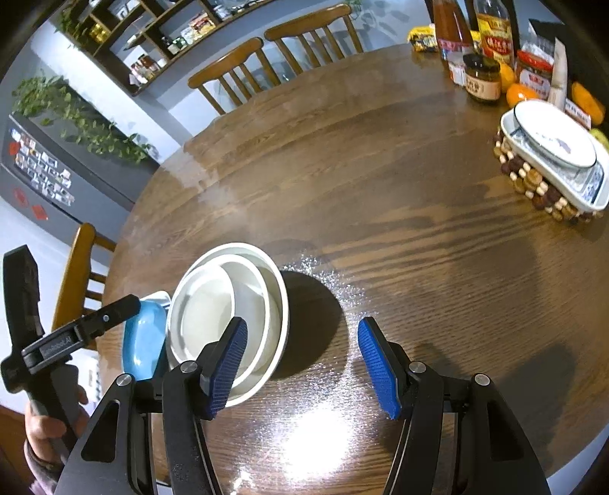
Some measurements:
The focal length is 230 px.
Could you check which is nearer to the camera, the spot at pixel [338, 290] or the spot at pixel [263, 175]?
A: the spot at pixel [263, 175]
B: the spot at pixel [338, 290]
B
Could you check which is nearer to the camera, the spot at pixel [143, 99] or the spot at pixel [390, 281]?
A: the spot at pixel [390, 281]
B: the spot at pixel [143, 99]
A
What's the distance to the spot at pixel [329, 448] from the camera position?
A: 14.6 cm
B: 30.1 cm
C: 21.0 cm
A
Tell me the distance from the viewpoint to the spot at pixel [498, 283].
A: 14.1 cm
B: 24.9 cm
A
What distance separates the spot at pixel [307, 419] from the camera?
A: 8.7 cm
B: 31.4 cm
C: 16.5 cm
C
Can you estimate how far the spot at pixel [307, 419] is from the spot at pixel [498, 283]?
A: 11.9 cm
B: 32.4 cm
C: 19.6 cm
D: 53.5 cm
C
